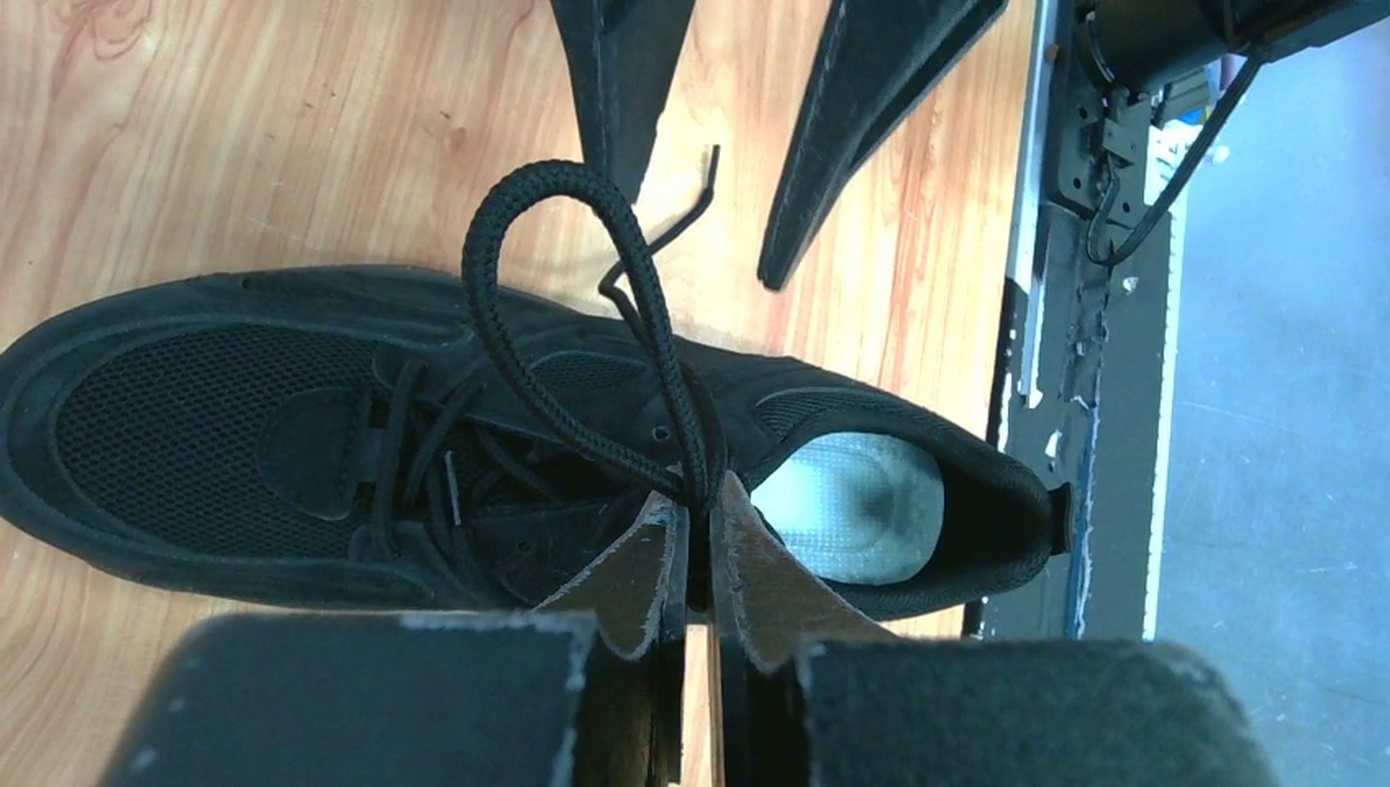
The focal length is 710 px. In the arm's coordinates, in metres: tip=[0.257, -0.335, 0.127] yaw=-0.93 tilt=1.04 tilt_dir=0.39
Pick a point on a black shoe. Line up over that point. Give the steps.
Black shoe: pixel (197, 410)
Spot straight below the gripper: (576, 476)
Gap right in the picture ~ -0.101 m
Gap up in the picture ~ 0.014 m
Picture right, in the arm's axes = (cos(yaw), sin(yaw)) = (cos(-0.93), sin(-0.93)) = (0.598, -0.802)
Picture up, in the arm's axes = (-sin(yaw), cos(yaw)) = (0.802, 0.598)
Move = gap right * picture right + gap up * picture up = -0.101 * (0.598, -0.802) + 0.014 * (0.802, 0.598) = (-0.049, 0.089) m
New position = tip + move = (0.257, -0.335) + (-0.049, 0.089) = (0.208, -0.246) m
Distance to move = sqrt((-0.049)**2 + 0.089**2) = 0.102 m
Lined up before moving (within 0.02 m)? 0.102 >= 0.02, so no
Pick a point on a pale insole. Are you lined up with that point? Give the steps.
Pale insole: pixel (851, 491)
Spot straight below the gripper: (576, 476)
Gap right in the picture ~ 0.086 m
Gap up in the picture ~ -0.004 m
Picture right, in the arm's axes = (cos(yaw), sin(yaw)) = (cos(-0.93), sin(-0.93)) = (0.598, -0.802)
Picture up, in the arm's axes = (-sin(yaw), cos(yaw)) = (0.802, 0.598)
Move = gap right * picture right + gap up * picture up = 0.086 * (0.598, -0.802) + (-0.004) * (0.802, 0.598) = (0.048, -0.071) m
New position = tip + move = (0.257, -0.335) + (0.048, -0.071) = (0.305, -0.406) m
Distance to move = sqrt(0.048**2 + (-0.071)**2) = 0.086 m
Lined up (within 0.02 m)? 0.086 >= 0.02, so no
